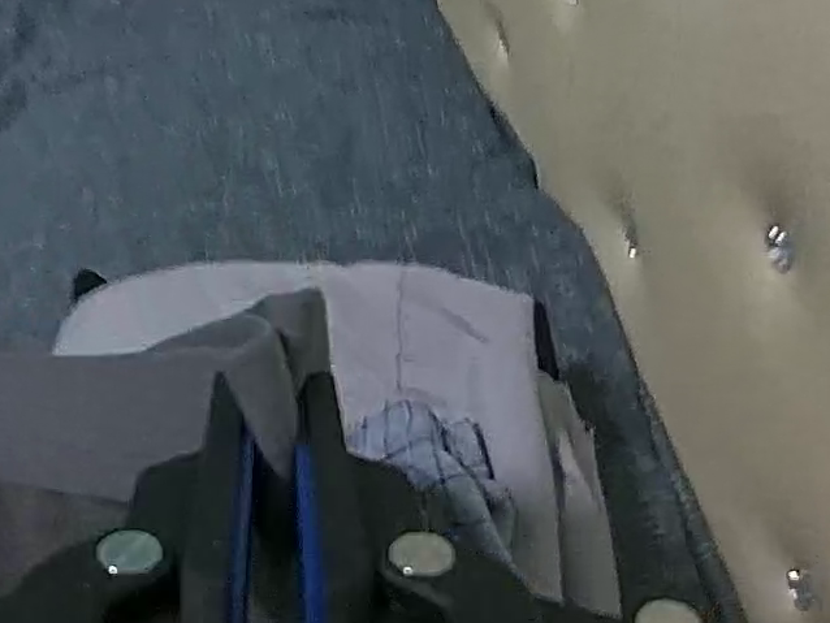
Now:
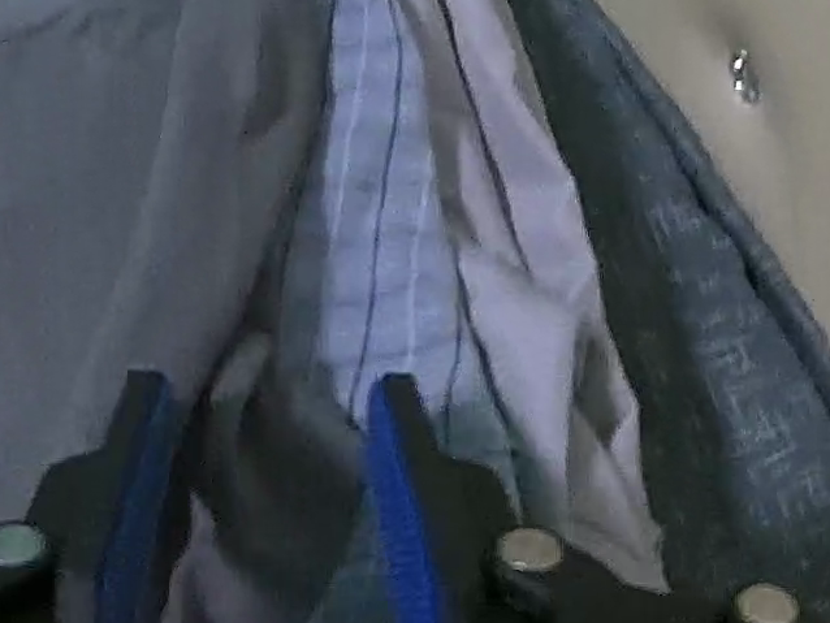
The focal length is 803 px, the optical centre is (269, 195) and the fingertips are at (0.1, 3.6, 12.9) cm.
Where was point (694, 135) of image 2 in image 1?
[737, 604]
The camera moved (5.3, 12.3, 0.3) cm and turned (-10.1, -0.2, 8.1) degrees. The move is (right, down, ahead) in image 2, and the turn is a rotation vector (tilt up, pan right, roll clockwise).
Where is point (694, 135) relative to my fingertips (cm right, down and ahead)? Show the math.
In image 1: (737, 604)
Lens distortion: too large to triangulate
Estimated depth ≈ 29.0 cm
Right of the camera ≈ 17.1 cm
Down from the camera ≈ -2.4 cm
Offset = (right, down, depth) - fingertips = (17.1, -2.4, 29.0) - (0.1, 3.6, 12.9) = (17.0, -6.0, 16.1) cm
Between the fingers? no
